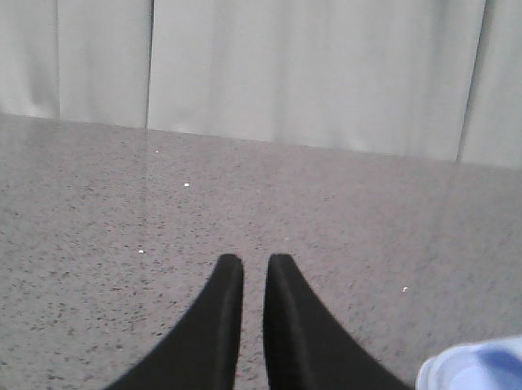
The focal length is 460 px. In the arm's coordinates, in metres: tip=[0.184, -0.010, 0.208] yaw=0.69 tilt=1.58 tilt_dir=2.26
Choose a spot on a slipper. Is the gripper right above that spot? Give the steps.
Slipper: at (490, 377)
Going straight down, the gripper lands: below the picture
Error right in the picture ~ 0.128 m
Error up in the picture ~ 0.078 m
Picture right, in the arm's axes = (cos(yaw), sin(yaw)) = (cos(0.69), sin(0.69)) = (0.771, 0.637)
Picture up, in the arm's axes = (-sin(yaw), cos(yaw)) = (-0.637, 0.771)
Move = error right * picture right + error up * picture up = 0.128 * (0.771, 0.637) + 0.078 * (-0.637, 0.771) = (0.049, 0.142) m
New position = tip + move = (0.184, -0.010) + (0.049, 0.142) = (0.233, 0.132) m
Length of the move = sqrt(0.049**2 + 0.142**2) = 0.150 m
Lined up (within 0.02 m)? 0.150 >= 0.02, so no
